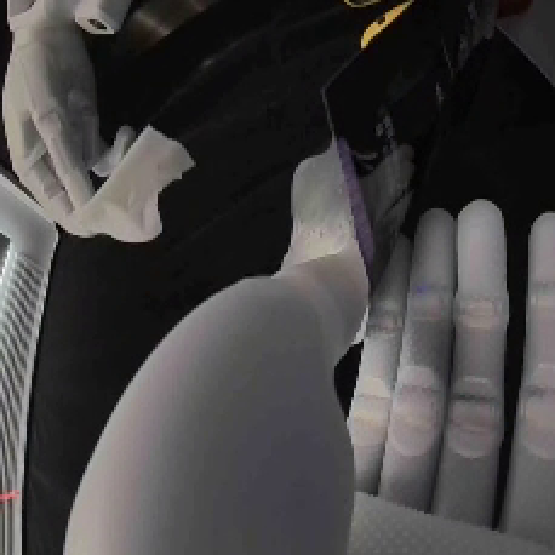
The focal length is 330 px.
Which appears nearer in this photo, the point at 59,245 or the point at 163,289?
the point at 163,289

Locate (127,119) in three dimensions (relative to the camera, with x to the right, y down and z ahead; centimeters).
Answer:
(-58.6, -50.2, 118.6)

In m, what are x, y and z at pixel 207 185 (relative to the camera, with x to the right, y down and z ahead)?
(-0.211, -0.223, 0.976)

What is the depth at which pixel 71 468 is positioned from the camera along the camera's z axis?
89.2cm

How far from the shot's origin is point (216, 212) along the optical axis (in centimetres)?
91.7

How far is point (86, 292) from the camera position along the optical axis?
1.132m

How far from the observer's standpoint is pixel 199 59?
1103mm

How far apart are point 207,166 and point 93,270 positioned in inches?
21.79

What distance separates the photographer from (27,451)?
1044 millimetres

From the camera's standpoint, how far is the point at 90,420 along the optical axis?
91.1 centimetres

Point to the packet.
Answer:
(430, 71)

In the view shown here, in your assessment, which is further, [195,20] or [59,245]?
[59,245]

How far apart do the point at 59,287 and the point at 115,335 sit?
52.7 centimetres

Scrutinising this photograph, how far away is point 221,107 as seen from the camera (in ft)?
3.488

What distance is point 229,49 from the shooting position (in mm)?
1090

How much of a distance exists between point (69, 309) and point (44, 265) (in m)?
0.328

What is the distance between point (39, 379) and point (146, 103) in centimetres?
97.0

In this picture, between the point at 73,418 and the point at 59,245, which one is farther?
the point at 59,245
